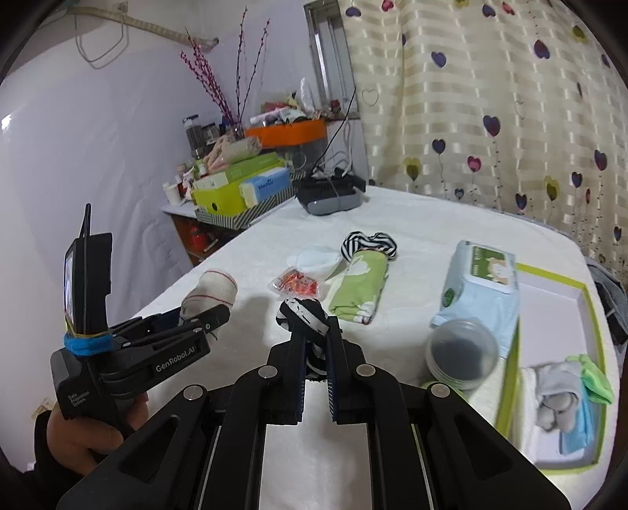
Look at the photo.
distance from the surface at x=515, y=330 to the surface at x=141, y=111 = 134.9 cm
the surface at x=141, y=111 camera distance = 71.8 cm
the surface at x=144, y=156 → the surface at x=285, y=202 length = 77.1 cm
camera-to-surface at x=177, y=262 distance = 113.8 cm
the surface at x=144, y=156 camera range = 83.0 cm
